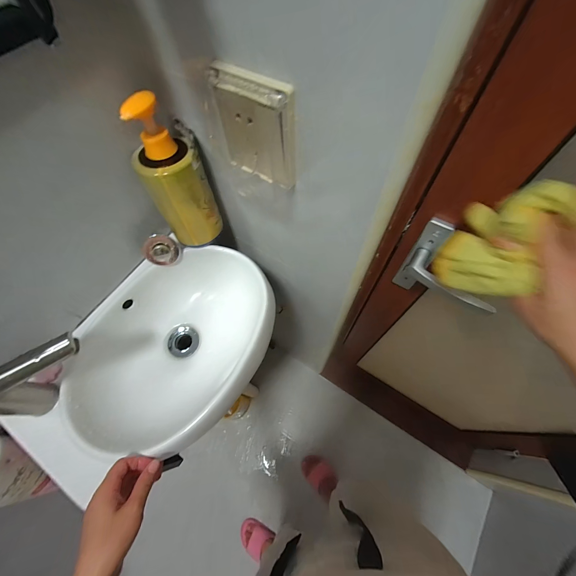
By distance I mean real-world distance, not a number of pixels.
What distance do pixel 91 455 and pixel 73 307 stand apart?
22.4 centimetres

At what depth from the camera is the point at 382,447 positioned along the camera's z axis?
116.2 cm

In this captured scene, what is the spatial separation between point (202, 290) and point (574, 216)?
1.681 ft

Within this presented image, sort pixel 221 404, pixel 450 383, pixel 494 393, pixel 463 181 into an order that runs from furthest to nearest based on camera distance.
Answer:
1. pixel 450 383
2. pixel 494 393
3. pixel 221 404
4. pixel 463 181

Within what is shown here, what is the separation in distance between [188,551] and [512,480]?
121.5 centimetres

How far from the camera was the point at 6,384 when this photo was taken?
316mm

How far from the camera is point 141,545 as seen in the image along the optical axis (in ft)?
3.18

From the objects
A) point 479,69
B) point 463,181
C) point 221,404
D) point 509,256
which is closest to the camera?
point 479,69

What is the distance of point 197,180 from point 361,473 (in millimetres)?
1293

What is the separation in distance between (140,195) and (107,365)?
0.29 meters

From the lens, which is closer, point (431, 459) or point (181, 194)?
point (181, 194)

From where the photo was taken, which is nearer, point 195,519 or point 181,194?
point 181,194

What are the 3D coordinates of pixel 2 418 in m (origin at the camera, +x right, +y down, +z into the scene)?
(-0.414, 0.189, 0.386)

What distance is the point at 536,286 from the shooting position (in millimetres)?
258

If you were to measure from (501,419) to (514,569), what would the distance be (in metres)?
0.43

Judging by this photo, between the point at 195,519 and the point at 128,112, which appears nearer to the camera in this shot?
the point at 128,112

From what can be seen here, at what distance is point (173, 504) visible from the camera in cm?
104.3

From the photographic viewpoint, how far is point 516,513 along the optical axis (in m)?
0.91

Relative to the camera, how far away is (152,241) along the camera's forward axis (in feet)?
1.54

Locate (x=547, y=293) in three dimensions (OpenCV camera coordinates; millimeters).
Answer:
(248, 5, 253)

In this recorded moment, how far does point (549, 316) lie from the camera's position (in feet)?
0.83

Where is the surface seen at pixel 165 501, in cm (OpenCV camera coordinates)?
(-47.7, 83.2, 103.7)

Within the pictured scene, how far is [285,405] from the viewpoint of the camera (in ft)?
4.04
